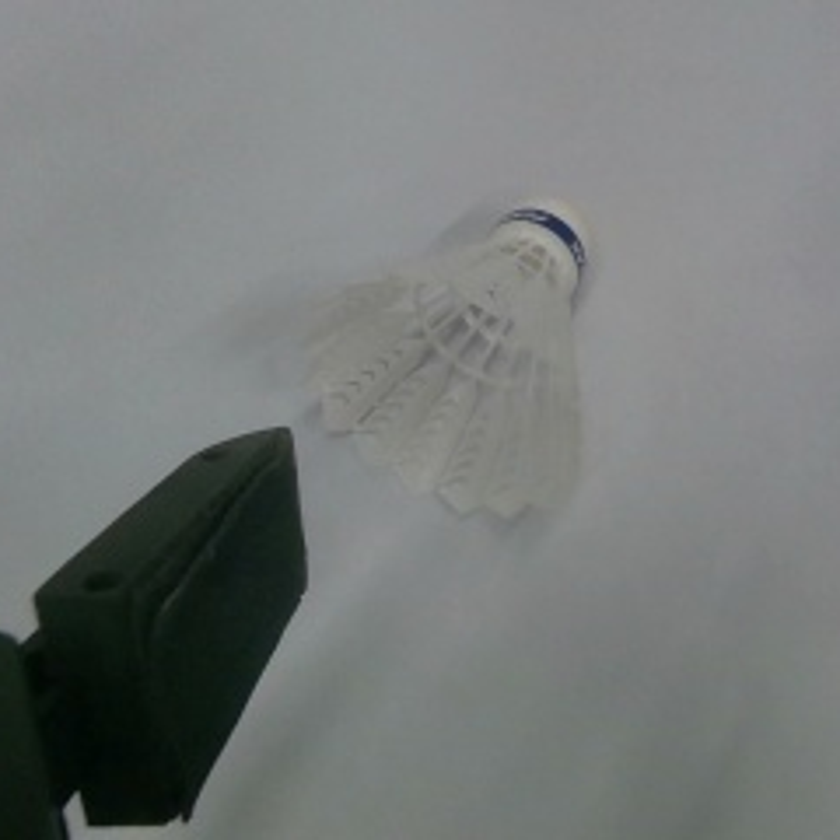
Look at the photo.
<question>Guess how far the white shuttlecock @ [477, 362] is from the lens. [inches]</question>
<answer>approx. 7.8 in</answer>
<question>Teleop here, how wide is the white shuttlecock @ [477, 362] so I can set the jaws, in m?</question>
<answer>approx. 0.070 m</answer>
